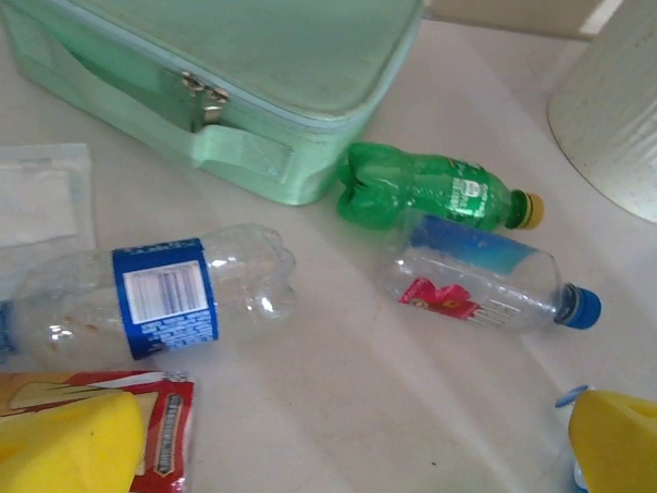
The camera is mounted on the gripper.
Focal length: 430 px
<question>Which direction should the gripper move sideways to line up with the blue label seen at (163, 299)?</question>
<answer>left</answer>
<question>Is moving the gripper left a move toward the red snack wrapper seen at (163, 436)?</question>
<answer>yes</answer>
